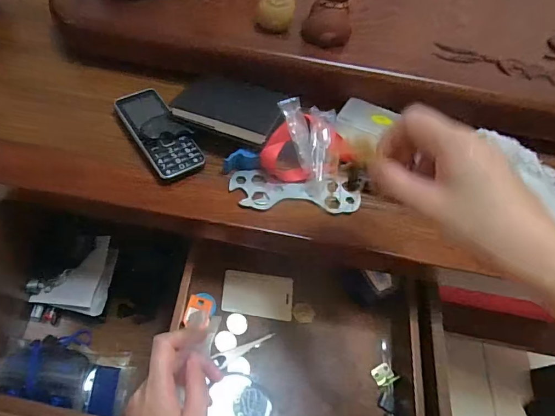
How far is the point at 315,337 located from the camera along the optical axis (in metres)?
0.49

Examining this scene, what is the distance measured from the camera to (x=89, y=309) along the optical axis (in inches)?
20.70

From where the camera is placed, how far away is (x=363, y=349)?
49.0cm

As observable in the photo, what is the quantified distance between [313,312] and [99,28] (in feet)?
1.42

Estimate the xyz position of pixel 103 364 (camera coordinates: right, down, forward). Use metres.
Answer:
(-0.233, 0.211, 0.504)

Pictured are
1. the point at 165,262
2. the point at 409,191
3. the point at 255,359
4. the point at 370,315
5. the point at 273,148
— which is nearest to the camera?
the point at 409,191

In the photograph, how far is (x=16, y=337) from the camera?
0.51 metres

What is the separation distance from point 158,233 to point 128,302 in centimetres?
11.8

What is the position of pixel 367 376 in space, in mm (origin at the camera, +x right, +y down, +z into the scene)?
(97, 190, 477)

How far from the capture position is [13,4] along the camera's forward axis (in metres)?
0.49

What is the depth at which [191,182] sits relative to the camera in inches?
15.52

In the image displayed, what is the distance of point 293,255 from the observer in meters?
0.51

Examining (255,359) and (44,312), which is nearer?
(255,359)

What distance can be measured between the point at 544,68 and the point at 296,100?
30.3 cm

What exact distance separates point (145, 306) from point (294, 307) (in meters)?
0.26

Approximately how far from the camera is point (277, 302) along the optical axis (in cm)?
49.3

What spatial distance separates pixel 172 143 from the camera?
0.39 m

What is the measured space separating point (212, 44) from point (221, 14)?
0.04 m

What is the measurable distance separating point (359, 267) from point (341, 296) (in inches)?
1.63

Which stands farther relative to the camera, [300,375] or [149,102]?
[300,375]

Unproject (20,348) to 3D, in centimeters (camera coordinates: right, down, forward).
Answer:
(-35.9, 19.9, 50.6)

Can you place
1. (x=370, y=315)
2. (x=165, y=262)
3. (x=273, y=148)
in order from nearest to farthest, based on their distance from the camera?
(x=273, y=148) < (x=370, y=315) < (x=165, y=262)

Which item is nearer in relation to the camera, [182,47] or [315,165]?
[315,165]
